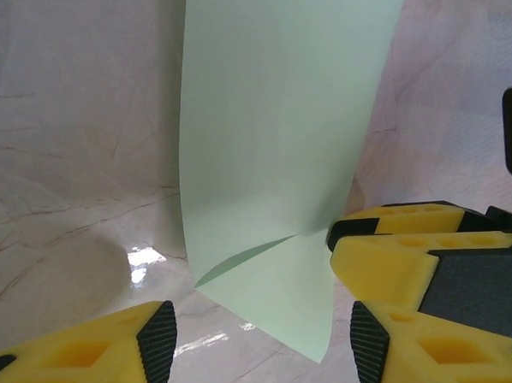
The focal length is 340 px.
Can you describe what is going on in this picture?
A pale green sheet with one end folded over lies on a shiny, marble-patterned surface. Yellow and black gripper fingers reach in from the bottom of the view, and another yellow and black gripper touches or nearly touches the sheet from the right.
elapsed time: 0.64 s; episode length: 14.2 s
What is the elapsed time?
The elapsed time is 0.64 s.
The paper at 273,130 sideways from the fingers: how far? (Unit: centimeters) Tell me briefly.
That's 0.4 centimeters to the right.
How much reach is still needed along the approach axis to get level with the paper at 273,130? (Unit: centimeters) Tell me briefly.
4.7 centimeters forward.
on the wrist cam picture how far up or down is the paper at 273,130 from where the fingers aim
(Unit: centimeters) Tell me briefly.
Approximately 4.0 centimeters up.
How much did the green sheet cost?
The photo can't tell.
